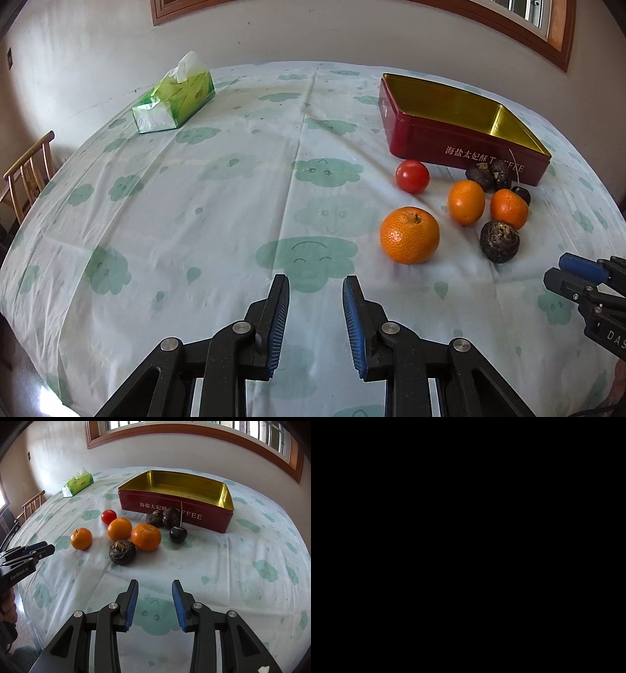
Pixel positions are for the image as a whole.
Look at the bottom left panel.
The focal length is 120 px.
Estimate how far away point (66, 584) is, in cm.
14.3
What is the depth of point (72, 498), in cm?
35.4
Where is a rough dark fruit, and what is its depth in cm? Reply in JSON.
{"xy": [122, 551], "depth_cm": 15.0}
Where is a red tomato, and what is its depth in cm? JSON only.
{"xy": [109, 516], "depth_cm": 20.8}
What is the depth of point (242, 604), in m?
0.117
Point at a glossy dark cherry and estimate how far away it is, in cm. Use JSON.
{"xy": [178, 534], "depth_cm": 17.4}
